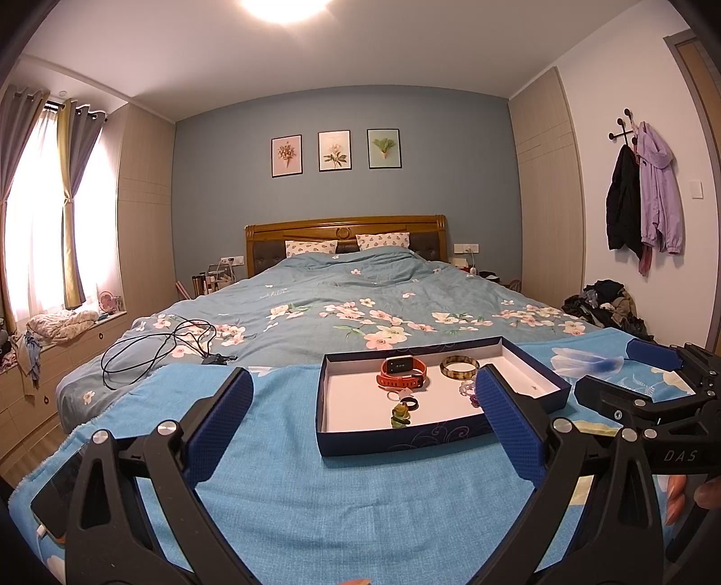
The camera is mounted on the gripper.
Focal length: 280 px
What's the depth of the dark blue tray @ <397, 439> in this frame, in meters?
0.235 meters
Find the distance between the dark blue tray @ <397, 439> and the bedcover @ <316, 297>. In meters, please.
0.847 meters
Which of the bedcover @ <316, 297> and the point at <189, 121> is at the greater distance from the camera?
the point at <189, 121>
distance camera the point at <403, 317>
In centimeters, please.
95.9 centimeters
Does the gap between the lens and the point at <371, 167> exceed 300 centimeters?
no
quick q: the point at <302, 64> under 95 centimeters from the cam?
no
